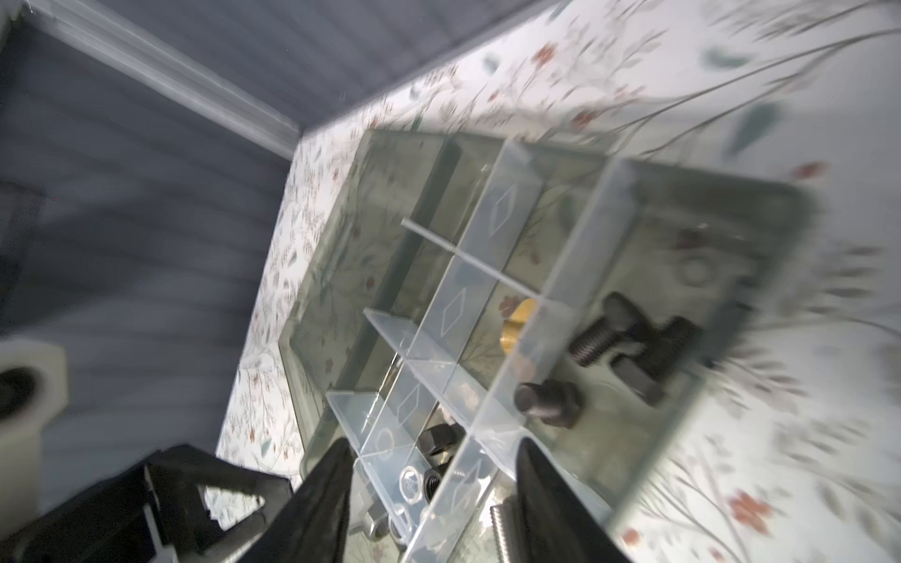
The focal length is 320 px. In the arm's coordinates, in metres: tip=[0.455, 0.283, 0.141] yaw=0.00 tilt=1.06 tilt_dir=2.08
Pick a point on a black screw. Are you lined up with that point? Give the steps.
Black screw: at (624, 323)
Spot straight below the gripper: (572, 434)
Error right in the image: about 0.042 m
Error up in the image: about 0.049 m
Image right, in the arm's axes = (cos(yaw), sin(yaw)) = (cos(0.00), sin(0.00)) = (1.000, 0.000)
Image up, in the arm's axes = (-sin(yaw), cos(yaw)) = (0.000, 1.000)
Move = error right * image right + error up * image up = 0.042 * (1.000, 0.000) + 0.049 * (0.000, 1.000) = (0.042, 0.049) m
New position = tip + move = (0.455, 0.283) + (0.042, 0.049) = (0.497, 0.332) m
Length of the move = sqrt(0.042^2 + 0.049^2) = 0.065 m
Lined up (within 0.02 m)? 0.065 >= 0.02, so no
